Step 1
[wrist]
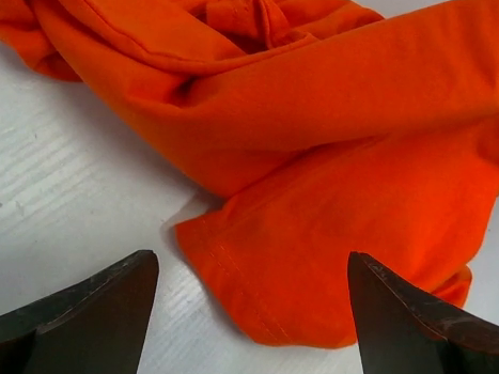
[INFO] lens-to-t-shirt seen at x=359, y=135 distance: 7 inches
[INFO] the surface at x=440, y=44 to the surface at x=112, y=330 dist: 6 inches
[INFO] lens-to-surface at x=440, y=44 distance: 7 inches
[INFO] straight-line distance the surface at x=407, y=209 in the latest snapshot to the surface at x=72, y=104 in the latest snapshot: 7 inches
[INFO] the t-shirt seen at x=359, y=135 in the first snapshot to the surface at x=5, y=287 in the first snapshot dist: 6 inches
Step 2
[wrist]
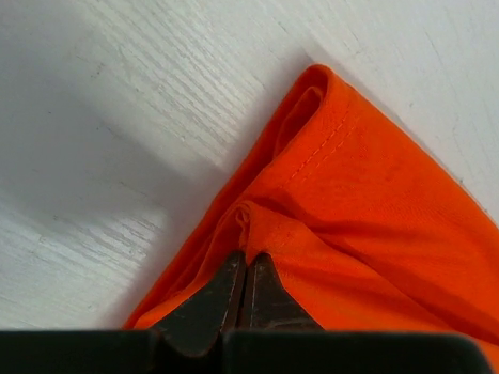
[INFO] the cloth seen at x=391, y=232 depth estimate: 8 inches
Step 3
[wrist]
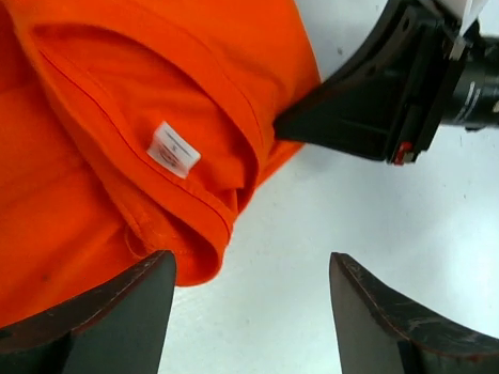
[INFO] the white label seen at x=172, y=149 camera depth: 9 inches
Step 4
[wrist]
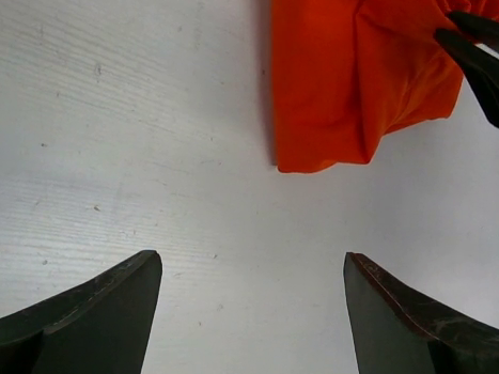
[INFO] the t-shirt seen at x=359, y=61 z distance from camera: 11 inches
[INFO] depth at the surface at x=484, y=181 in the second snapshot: 9 inches
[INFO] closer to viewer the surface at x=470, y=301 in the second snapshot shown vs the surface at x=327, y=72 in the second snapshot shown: the surface at x=327, y=72 in the second snapshot shown
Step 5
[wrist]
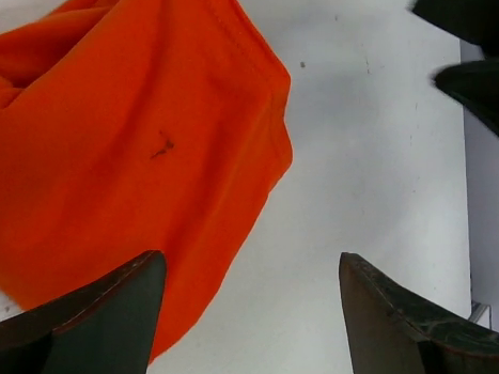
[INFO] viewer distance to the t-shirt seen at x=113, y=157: 9 inches
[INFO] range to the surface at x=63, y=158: 8 inches
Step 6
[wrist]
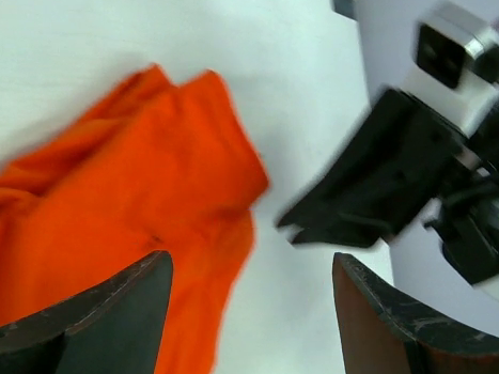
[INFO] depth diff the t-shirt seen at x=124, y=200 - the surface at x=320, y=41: -14 inches
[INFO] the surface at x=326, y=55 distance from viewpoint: 24 inches
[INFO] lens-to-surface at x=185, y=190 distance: 11 inches
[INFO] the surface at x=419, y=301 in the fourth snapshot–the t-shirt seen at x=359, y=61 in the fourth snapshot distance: 9 inches
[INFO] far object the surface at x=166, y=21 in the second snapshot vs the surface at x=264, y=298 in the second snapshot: the surface at x=166, y=21 in the second snapshot
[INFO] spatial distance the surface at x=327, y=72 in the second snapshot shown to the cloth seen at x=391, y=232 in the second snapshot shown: 3 inches
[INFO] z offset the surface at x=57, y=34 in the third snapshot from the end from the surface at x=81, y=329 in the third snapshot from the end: 6 inches
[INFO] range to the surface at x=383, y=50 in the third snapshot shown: 11 inches
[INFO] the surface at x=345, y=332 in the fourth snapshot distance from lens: 16 inches
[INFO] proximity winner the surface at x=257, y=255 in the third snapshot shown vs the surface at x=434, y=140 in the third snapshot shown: the surface at x=257, y=255 in the third snapshot shown
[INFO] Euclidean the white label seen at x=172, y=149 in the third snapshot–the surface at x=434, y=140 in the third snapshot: 14 inches
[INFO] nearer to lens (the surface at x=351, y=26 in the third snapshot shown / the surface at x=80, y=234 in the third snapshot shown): the surface at x=80, y=234 in the third snapshot shown
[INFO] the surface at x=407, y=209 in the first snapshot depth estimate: 9 inches
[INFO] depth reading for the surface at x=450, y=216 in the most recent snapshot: 14 inches
